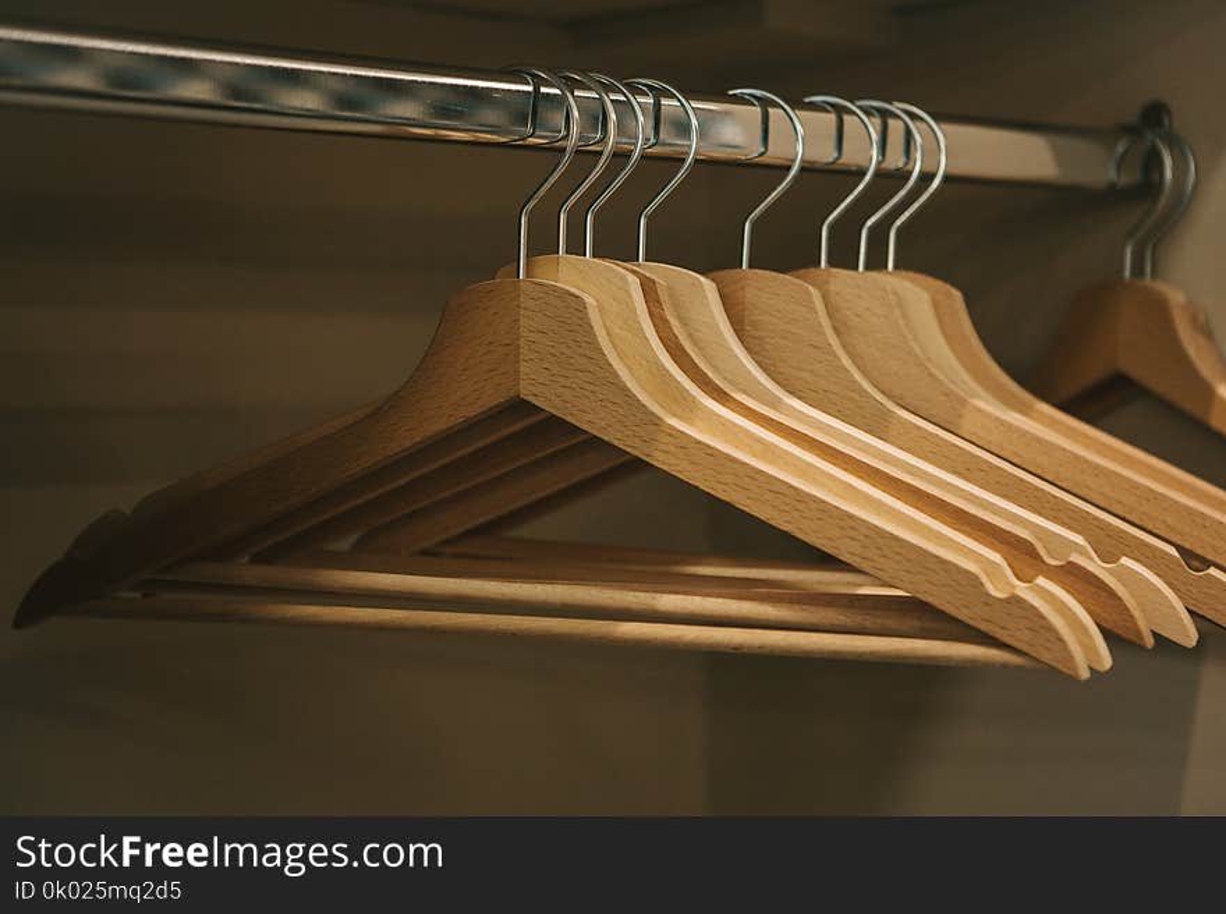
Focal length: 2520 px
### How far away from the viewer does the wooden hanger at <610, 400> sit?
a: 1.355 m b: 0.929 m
b

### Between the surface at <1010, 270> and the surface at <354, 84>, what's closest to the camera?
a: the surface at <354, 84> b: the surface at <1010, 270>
a

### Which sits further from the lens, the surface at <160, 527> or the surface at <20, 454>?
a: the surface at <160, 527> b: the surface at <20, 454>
b

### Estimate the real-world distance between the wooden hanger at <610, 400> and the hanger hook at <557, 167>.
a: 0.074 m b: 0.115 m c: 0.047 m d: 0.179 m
b

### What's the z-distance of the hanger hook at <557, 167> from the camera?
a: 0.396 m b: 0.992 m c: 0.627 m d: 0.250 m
b

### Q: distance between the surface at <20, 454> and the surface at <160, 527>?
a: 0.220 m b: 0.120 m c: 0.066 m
a

